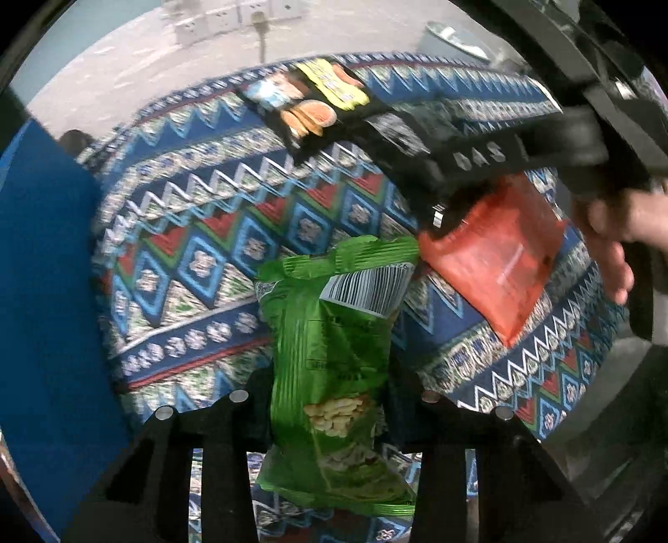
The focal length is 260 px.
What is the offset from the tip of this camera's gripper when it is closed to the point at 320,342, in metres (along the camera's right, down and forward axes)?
(-0.003, -0.015, -0.050)

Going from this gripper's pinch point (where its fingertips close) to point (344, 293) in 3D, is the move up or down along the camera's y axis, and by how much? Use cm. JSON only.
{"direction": "up", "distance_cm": 3.0}

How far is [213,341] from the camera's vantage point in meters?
0.13

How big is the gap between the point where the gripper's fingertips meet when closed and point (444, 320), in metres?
0.08

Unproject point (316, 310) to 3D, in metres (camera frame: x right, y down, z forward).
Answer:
(-0.005, 0.009, 0.083)

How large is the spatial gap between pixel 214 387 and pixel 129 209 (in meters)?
0.14

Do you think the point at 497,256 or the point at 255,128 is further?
the point at 255,128

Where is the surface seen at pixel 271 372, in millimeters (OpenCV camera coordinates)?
(-23, 35, 92)

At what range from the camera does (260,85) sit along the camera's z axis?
5.88 inches

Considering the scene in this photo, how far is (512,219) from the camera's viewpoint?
144mm

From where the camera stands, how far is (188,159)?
15.5cm

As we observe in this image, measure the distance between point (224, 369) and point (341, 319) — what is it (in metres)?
0.09

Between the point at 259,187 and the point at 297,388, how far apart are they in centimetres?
13.4

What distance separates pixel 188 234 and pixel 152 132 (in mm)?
117

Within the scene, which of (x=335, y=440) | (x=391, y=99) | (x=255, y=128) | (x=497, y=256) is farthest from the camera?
(x=391, y=99)

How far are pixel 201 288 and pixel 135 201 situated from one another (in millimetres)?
87

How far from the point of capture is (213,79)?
0.17 metres

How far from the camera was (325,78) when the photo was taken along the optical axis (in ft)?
0.52

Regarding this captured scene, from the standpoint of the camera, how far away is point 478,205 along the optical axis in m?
0.14

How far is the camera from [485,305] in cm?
14.6

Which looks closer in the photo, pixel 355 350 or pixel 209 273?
pixel 355 350

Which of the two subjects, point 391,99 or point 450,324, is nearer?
point 450,324

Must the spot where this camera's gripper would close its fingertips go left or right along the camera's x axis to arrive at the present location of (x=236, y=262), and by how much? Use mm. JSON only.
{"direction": "left", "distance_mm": 57}

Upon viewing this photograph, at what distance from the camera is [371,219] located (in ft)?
0.53

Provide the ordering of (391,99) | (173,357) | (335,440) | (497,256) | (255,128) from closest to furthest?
(335,440) < (173,357) < (497,256) < (255,128) < (391,99)

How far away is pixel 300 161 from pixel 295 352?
5.46 inches

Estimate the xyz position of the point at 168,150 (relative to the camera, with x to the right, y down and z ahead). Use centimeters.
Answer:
(-12.9, -10.3, 15.2)
